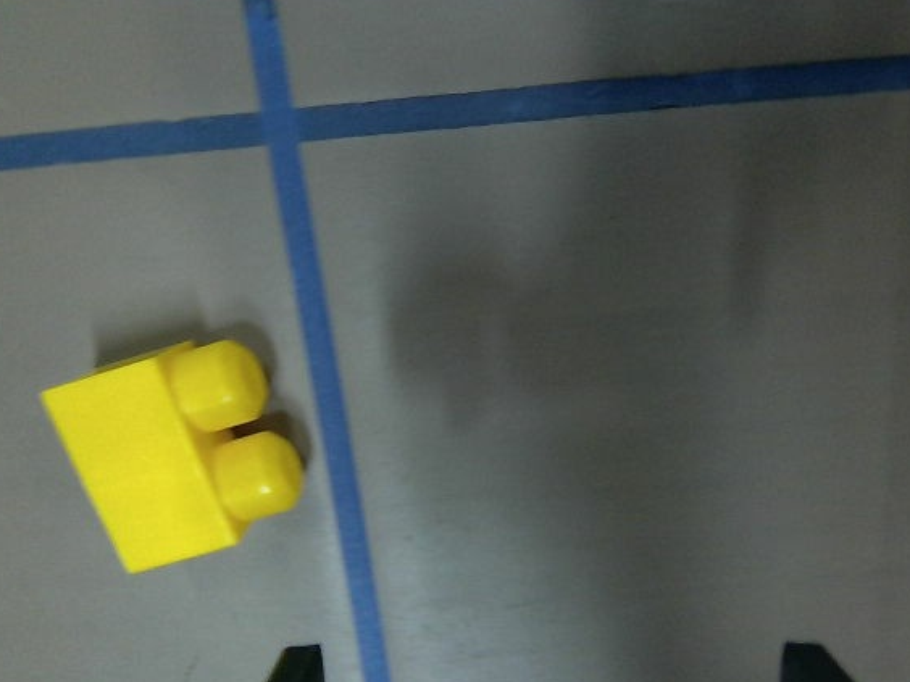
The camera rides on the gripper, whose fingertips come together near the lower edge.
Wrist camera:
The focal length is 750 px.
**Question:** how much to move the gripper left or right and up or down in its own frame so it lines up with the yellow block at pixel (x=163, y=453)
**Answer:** left: 4.2 inches and up: 1.3 inches

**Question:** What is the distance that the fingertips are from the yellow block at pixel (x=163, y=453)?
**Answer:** around 4.9 inches

